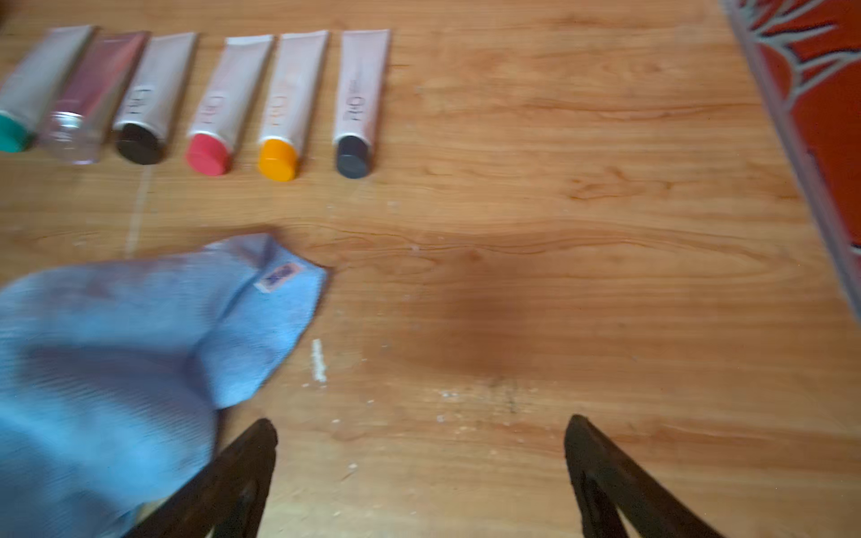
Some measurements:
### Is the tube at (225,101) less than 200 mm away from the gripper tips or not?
No.

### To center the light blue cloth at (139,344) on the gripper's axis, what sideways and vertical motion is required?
Left by 180 mm, down by 41 mm.

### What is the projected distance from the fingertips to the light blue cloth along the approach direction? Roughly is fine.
85 mm.

